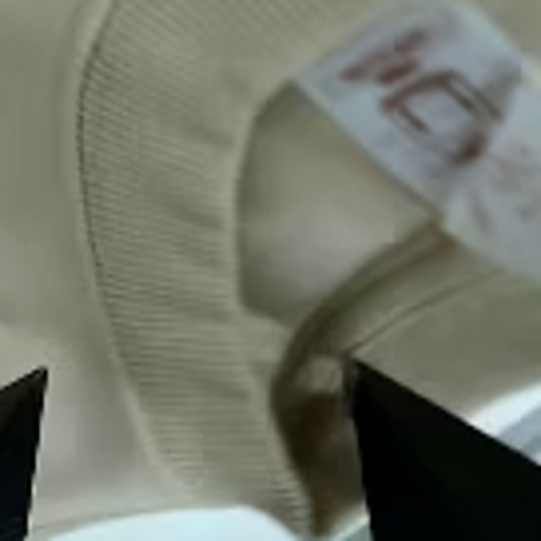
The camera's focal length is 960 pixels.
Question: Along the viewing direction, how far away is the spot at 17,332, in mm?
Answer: 230

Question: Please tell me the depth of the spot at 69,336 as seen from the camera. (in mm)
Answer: 236

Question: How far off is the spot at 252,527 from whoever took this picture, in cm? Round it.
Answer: 28

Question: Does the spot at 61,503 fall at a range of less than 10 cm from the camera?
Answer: No.

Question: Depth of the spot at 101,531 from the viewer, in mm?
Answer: 263

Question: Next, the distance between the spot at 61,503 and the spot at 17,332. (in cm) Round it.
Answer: 5

